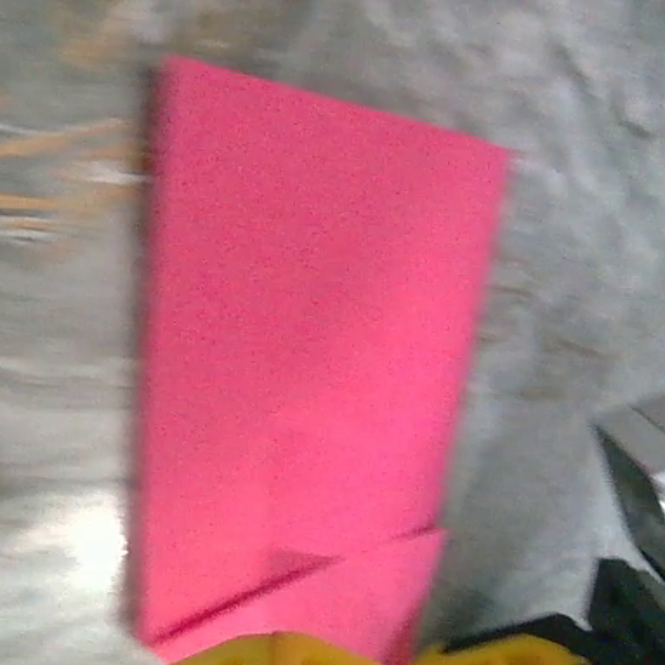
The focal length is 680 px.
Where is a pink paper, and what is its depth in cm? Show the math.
Position in the image: (322, 226)
Edges: (243, 620), (338, 101)
Size in the image = √((338 − 243)² + (620 − 101)²) = 528 px
True size ≈ 10.1 cm
Distance = focal length × true size / size in the image = 680 × 10.1 / 528 = 13.0 cm
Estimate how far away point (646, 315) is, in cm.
26.7
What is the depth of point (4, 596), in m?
0.104
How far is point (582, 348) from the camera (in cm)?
23.0
